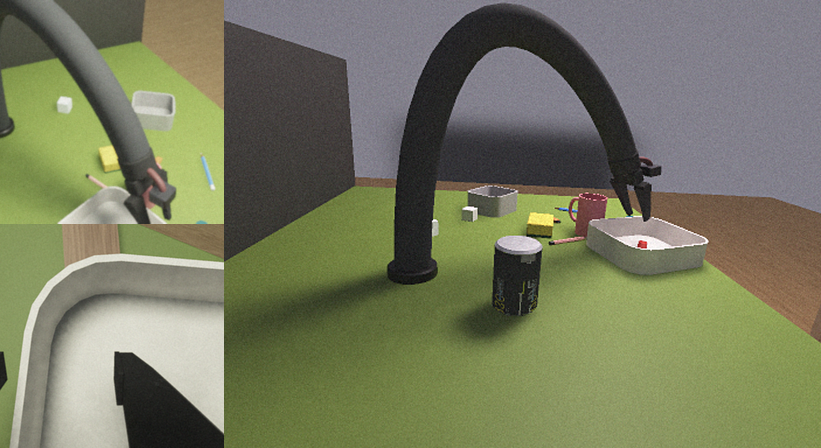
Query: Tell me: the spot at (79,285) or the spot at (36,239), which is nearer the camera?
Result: spot at (79,285)
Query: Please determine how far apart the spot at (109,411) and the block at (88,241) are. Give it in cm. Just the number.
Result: 11.3
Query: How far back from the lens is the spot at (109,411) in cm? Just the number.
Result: 16.3
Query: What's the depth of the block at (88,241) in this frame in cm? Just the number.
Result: 15.7
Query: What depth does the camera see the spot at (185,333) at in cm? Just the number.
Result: 17.4
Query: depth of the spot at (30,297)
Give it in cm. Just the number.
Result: 17.3
